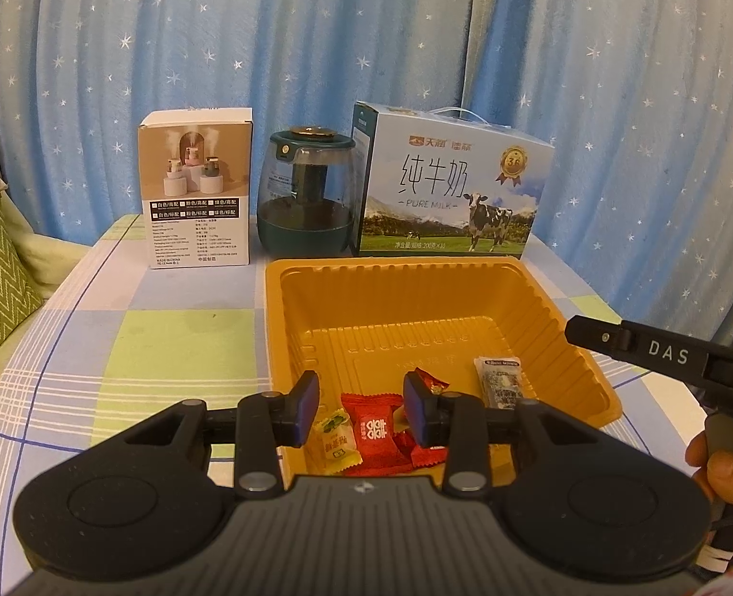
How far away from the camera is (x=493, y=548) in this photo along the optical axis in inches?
1.69

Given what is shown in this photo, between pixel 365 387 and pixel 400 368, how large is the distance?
0.140ft

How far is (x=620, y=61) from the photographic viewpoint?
18.66 inches

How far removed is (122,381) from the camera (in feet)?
0.853

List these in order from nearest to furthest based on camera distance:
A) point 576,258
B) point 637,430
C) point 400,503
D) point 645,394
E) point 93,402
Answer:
point 400,503, point 93,402, point 637,430, point 645,394, point 576,258

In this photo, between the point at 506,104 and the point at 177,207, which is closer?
the point at 177,207

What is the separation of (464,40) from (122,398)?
26.65 inches

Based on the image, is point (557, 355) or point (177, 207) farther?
point (177, 207)

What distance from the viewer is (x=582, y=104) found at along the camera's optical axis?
551 mm

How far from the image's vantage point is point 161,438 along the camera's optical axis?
7.7cm

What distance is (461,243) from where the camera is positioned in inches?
19.64

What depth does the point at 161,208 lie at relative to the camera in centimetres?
36.1

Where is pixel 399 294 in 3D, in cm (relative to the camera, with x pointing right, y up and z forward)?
(3.3, 0.4, 35.4)

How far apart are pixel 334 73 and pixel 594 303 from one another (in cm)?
63.4

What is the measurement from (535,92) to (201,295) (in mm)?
649

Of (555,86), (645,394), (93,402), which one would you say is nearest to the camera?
(93,402)

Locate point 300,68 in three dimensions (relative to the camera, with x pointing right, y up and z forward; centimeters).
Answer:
(-12.5, 43.5, 57.0)

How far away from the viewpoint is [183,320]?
33.6cm

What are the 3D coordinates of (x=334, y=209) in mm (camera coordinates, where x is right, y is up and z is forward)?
(-39, 108, 427)

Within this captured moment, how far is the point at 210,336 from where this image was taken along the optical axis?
0.328 metres

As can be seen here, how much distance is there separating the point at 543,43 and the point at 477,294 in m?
0.510

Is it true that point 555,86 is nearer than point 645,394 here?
No

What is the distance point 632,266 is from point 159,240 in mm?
1054
